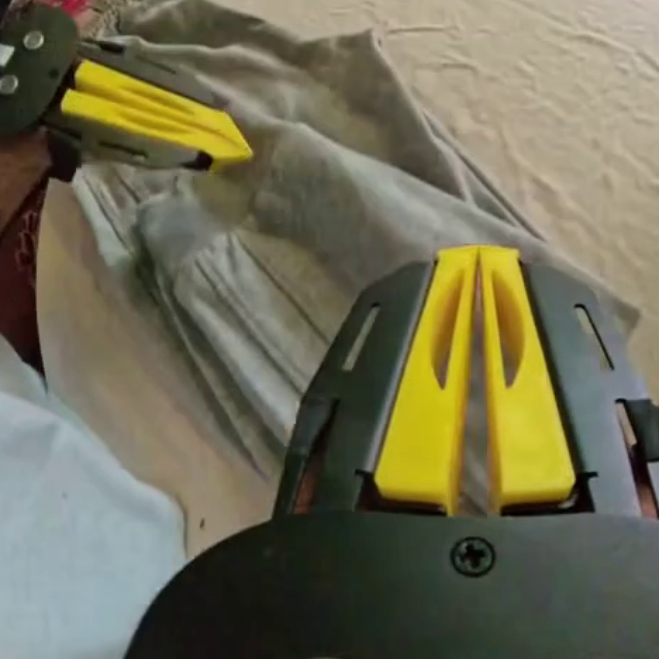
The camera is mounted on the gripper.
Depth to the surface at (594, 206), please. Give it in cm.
25.5cm
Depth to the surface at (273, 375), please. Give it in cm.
28.6cm
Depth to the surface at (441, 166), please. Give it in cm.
26.7cm
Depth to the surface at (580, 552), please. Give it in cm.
4.4cm
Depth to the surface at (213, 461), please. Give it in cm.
30.0cm
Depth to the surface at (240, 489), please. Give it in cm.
29.1cm
